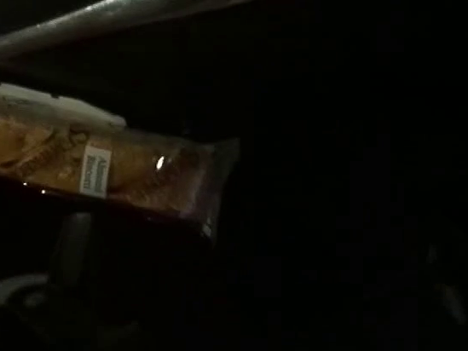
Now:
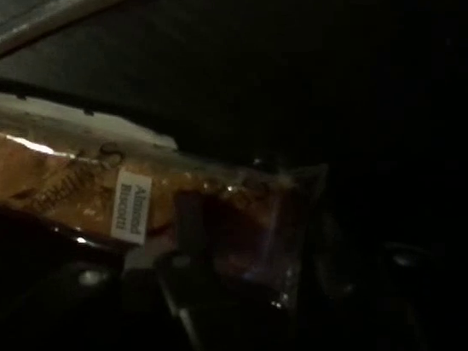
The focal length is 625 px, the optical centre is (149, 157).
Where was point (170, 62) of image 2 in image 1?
[124, 81]
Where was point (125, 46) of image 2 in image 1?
[89, 66]
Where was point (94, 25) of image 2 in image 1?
[64, 48]
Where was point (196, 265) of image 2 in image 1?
on the gripper
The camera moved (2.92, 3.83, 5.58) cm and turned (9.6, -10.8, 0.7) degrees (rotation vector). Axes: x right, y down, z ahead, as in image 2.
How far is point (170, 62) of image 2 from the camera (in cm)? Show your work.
Match in image 1: (124, 81)
Lens distortion: small
Corrected for the turn = (124, 81) rotated by (-9.6, 10.8, -0.7) degrees = (242, 186)
Shift in y = 186 - 62 = 124 px
Pixels from centre = 186 - 157 = 29 px
Depth = (focal length * move down - pixels from centre * move ahead) / shift = (625 * 3.83 - 29 * 5.58) / 124 = (2393.75 - 161.82) / 124 = 2231.93 / 124 = 18.0 cm
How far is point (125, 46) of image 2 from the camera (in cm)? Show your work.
Match in image 1: (89, 66)
Lens distortion: small
Corrected for the turn = (89, 66) rotated by (-9.6, 10.8, -0.7) degrees = (207, 172)
Shift in y = 172 - 46 = 126 px
Pixels from centre = 172 - 157 = 15 px
Depth = (focal length * move down - pixels from centre * move ahead) / shift = (625 * 3.83 - 15 * 5.58) / 126 = (2393.75 - 83.7) / 126 = 2310.05 / 126 = 18.3 cm
